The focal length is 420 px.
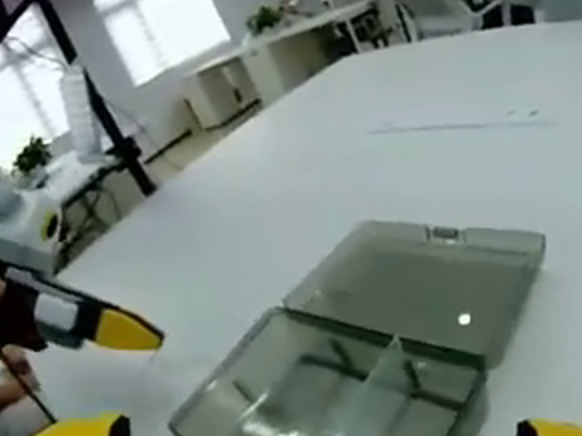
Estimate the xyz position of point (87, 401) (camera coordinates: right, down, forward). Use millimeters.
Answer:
(-213, 184, 371)

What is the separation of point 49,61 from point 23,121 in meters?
0.714

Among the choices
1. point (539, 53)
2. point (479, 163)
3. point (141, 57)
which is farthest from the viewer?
point (141, 57)

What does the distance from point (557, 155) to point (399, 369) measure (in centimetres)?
30.2

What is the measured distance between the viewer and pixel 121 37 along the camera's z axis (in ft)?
14.677

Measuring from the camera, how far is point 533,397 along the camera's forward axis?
0.195m

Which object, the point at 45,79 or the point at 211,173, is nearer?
the point at 211,173

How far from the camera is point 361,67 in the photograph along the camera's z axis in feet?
3.537

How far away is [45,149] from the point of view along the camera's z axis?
2952mm

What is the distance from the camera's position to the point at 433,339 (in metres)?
0.233

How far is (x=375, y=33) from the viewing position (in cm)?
400.6

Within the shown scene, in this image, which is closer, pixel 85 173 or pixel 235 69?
pixel 85 173

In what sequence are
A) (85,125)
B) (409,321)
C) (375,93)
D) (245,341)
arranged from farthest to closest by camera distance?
(85,125) → (375,93) → (245,341) → (409,321)

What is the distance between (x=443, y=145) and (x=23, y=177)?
3250 mm

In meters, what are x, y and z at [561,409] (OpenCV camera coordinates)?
(0.146, 0.104, 0.179)

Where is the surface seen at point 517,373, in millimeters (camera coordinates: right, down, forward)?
(133, 92, 214)

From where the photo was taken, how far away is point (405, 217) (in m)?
0.404

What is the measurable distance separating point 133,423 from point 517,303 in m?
0.316

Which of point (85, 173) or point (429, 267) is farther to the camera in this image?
point (85, 173)

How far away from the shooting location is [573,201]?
0.308m

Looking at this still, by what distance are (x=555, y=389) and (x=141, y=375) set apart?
13.78 inches

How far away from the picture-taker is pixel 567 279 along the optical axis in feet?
0.817

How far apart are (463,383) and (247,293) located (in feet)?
0.823
